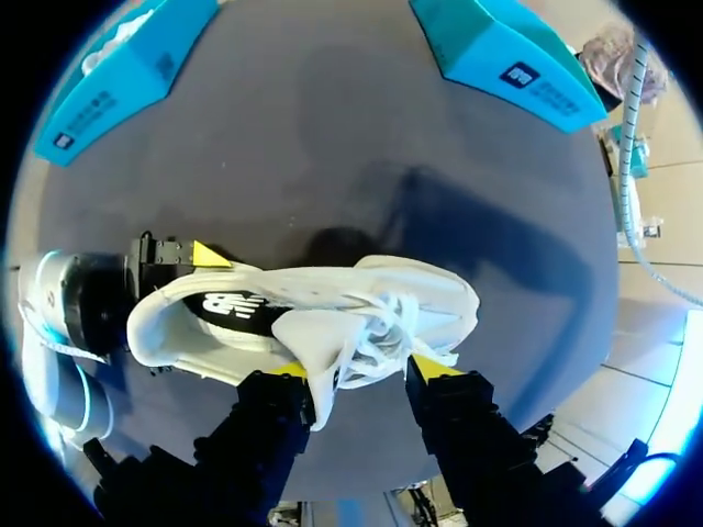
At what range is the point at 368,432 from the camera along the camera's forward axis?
0.783ft

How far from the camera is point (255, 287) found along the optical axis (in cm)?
13.8

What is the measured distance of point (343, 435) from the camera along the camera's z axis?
232 mm

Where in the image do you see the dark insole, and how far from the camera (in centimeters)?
(236,309), 16.9 centimeters

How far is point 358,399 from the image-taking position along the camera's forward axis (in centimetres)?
23.4

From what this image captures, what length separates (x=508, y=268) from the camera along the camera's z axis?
0.269 m

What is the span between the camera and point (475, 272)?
0.843ft

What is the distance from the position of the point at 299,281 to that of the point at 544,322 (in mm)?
378

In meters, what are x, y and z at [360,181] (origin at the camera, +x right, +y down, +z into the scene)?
(-0.006, -0.090, 0.225)

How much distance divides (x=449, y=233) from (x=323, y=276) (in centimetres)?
16.8

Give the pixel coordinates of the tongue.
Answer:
(331, 368)

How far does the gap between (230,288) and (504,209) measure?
0.320m

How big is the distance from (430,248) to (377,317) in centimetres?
13.6

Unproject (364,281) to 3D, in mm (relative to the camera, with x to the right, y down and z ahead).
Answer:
(-2, 7, 142)

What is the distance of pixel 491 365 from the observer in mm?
271

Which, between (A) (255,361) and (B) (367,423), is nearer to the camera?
(A) (255,361)

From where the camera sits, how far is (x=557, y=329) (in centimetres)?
30.5

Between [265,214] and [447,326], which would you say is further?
[265,214]

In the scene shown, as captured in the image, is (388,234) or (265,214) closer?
(265,214)
